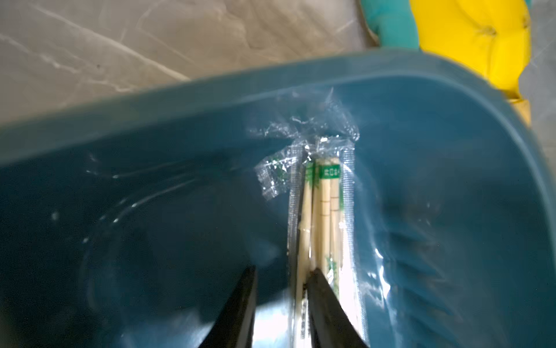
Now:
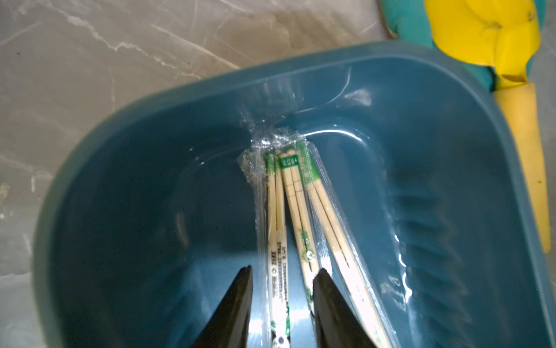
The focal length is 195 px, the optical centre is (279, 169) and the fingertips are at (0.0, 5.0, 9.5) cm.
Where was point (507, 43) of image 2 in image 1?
[501, 52]
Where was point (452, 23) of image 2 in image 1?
[442, 26]
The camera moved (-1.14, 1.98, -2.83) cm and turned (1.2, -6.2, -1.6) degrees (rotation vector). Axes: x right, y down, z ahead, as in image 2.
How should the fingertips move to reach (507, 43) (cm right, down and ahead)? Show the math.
Same point in image 1: (501, 52)
Lens distortion: small
Without the rotation = (501, 52) rotated by (-1.2, 6.2, 1.6) degrees = (557, 48)
Parallax in x = 557 - 507 = 50 px
Pixels from centre = 557 - 279 = 278 px
Depth = (focal length · move right - pixels from centre · move ahead) / parallax = (195 · (-1.14) - 278 · (-2.83)) / 50 = (-222.3 - (-786.74)) / 50 = 564.44 / 50 = 11.3 cm
Right of the camera ≈ 13.4 cm
Down from the camera ≈ -6.9 cm
From the fingertips = (right, down, depth) - fingertips = (13.4, -6.9, 11.3) - (0.0, 5.0, 9.5) = (13.4, -11.9, 1.8) cm
Between the fingers? no
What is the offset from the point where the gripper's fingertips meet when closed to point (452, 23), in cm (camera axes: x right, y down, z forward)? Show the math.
Same point in image 1: (442, 26)
Lens distortion: small
Without the rotation = (442, 26) rotated by (-1.2, 6.2, 1.6) degrees = (483, 23)
Parallax in x = 483 - 452 = 31 px
Pixels from centre = 483 - 279 = 204 px
Depth = (focal length · move right - pixels from centre · move ahead) / parallax = (195 · (-1.14) - 204 · (-2.83)) / 31 = (-222.3 - (-577.32)) / 31 = 355.02 / 31 = 11.5 cm
Right of the camera ≈ 10.3 cm
Down from the camera ≈ -8.1 cm
From the fingertips = (right, down, depth) - fingertips = (10.3, -8.1, 11.5) - (0.0, 5.0, 9.5) = (10.3, -13.1, 2.0) cm
Between the fingers? no
